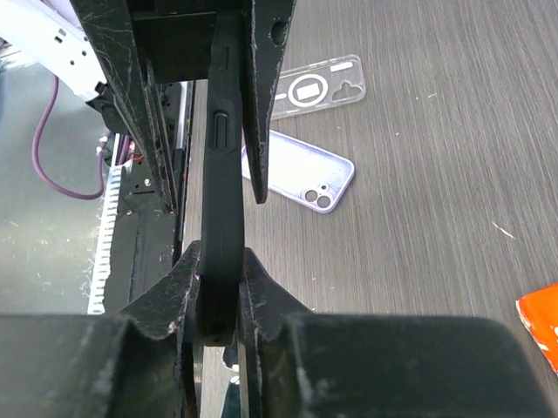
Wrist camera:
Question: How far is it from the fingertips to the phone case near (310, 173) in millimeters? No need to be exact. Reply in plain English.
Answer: Something like 361 millimetres.

